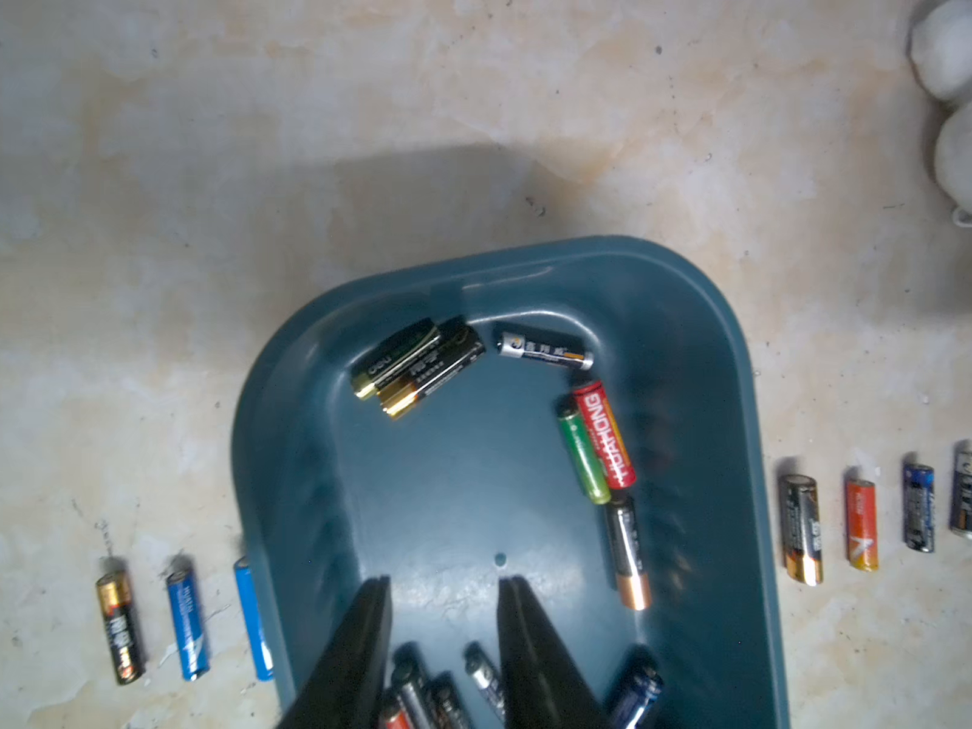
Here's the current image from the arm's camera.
Q1. how much up/down does the arm need to go, in the gripper's frame, to face the black-and-gold battery at pixel column 115, row 596 straight on
A1. Jog 6.9 centimeters down.

Q2. You're trying to reach the red battery at pixel column 588, row 396. Move left or right?
A2. Confirmed: right.

Q3. Question for the scene: gripper goes 4 centimeters ahead in its facing direction — is the dark blue battery at pixel column 180, row 583 still beyond it? True or false?
A3. True

Q4. find the forward offset of the black-and-gold battery at pixel column 115, row 596 from the fingertips along the gripper's axis
A4. About 4.9 centimeters along the axis.

Q5. Would you need to slide right to line up with the black-and-gold battery at pixel column 115, row 596? True or false?
A5. False

